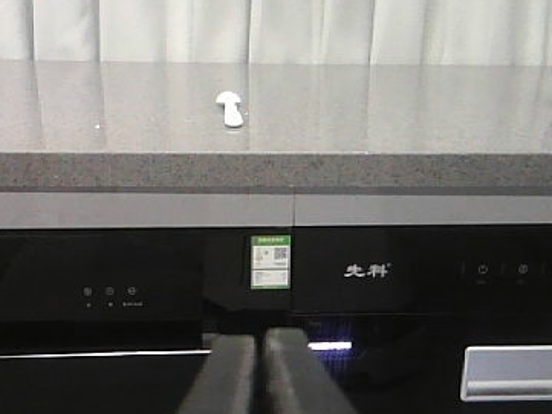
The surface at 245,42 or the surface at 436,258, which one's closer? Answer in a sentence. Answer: Between the surface at 436,258 and the surface at 245,42, the one more in the foreground is the surface at 436,258.
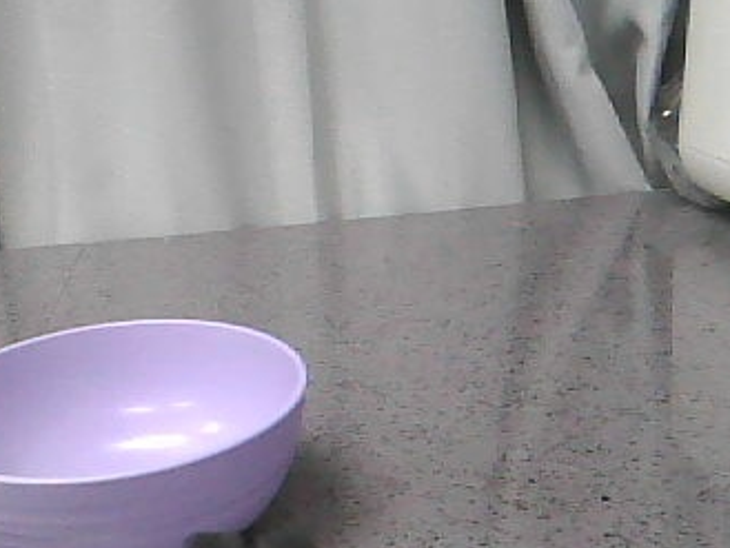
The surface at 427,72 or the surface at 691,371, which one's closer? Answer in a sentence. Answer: Between the surface at 691,371 and the surface at 427,72, the one more in the foreground is the surface at 691,371.
